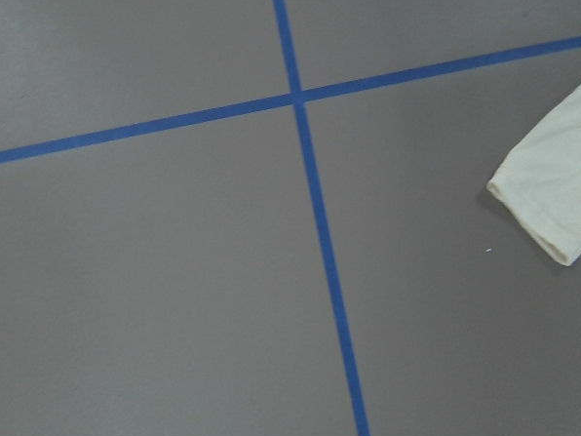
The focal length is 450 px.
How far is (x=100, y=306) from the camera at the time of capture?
0.37 m

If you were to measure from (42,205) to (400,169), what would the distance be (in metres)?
0.30

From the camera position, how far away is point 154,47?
38.9 centimetres

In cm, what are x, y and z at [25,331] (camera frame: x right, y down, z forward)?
(-21.6, 9.2, 37.2)

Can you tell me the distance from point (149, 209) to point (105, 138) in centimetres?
6.9

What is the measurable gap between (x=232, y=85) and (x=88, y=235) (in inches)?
6.87

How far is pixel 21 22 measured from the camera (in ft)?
1.27

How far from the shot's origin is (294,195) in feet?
1.26

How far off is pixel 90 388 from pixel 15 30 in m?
0.31

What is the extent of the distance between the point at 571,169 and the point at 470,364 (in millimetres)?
190

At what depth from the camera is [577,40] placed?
15.71 inches

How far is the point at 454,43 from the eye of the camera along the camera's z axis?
397mm

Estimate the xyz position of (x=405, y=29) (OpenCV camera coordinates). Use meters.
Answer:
(0.101, -0.165, 0.397)

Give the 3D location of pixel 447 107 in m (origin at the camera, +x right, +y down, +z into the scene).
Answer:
(0.137, -0.096, 0.393)

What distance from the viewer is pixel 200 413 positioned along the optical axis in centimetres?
37.1

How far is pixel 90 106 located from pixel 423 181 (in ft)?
0.95

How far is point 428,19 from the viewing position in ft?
1.31

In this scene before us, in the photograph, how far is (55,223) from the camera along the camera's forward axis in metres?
0.38
